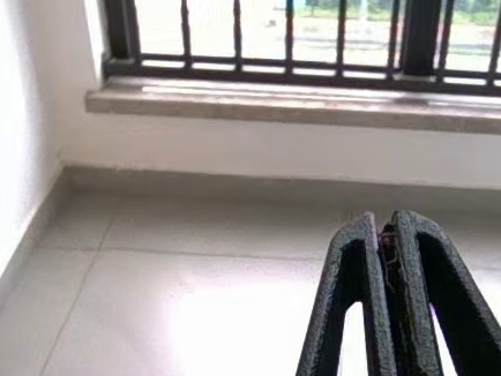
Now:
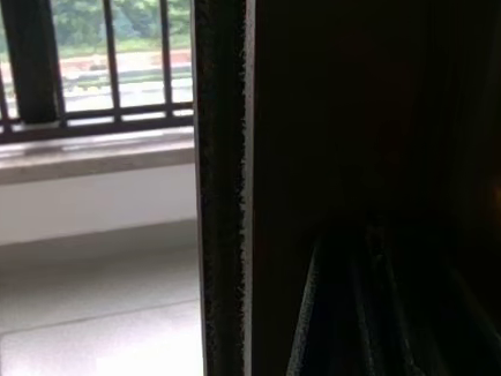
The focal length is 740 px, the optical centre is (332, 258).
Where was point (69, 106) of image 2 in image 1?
[448, 65]
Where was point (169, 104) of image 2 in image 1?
out of view
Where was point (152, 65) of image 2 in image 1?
out of view
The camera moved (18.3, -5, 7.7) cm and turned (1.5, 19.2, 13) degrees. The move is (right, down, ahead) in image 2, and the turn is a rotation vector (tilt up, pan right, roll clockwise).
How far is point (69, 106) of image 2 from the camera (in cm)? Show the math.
In image 1: (448, 65)
Lens distortion: small
Corrected for the turn = (448, 65) rotated by (-1.5, -19.2, -13) degrees = (155, 90)
Parallax in x = 155 − 69 = 86 px
Pixels from centre = 155 − 332 = -177 px
Depth = (focal length × move right − pixels from centre × move ahead) / parallax = (740 × 18.3 − (-177) × 7.7) / 86 = (13542 − (-1362.9)) / 86 = 14904.9 / 86 = 173.3 cm
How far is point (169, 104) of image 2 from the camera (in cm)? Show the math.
In image 1: out of view, so can't triangulate
Estimated depth ≈ 178.6 cm
